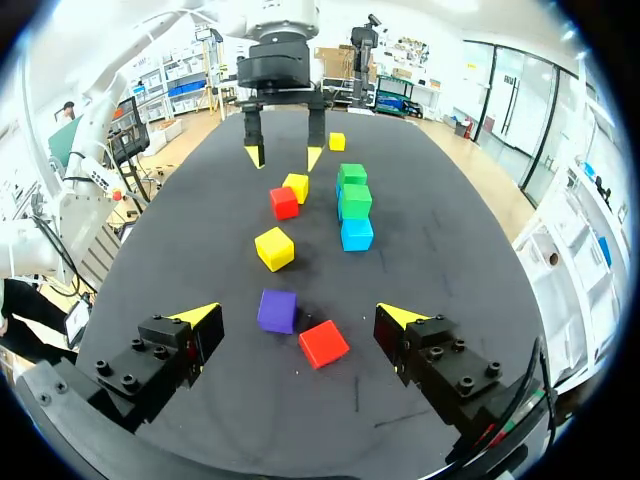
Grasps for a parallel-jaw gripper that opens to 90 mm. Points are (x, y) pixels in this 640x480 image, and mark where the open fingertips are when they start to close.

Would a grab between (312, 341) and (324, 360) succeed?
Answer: No

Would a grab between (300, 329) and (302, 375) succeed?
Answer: No

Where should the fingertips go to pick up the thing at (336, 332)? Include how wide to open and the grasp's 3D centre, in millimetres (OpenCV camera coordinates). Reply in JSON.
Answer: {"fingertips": [[295, 361], [347, 335]], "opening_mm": 53, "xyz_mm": [14, 103, 167]}

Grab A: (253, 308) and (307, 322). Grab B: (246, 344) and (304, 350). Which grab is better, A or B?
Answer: A

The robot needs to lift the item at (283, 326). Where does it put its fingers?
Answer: [[252, 313], [307, 319]]

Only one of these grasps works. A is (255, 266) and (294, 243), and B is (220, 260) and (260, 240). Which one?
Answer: A

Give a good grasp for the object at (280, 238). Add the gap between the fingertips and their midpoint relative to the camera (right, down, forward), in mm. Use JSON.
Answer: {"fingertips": [[253, 265], [296, 244]], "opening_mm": 56, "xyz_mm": [-34, 25, 236]}

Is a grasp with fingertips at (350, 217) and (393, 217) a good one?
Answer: No

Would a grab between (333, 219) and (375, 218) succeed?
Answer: Yes

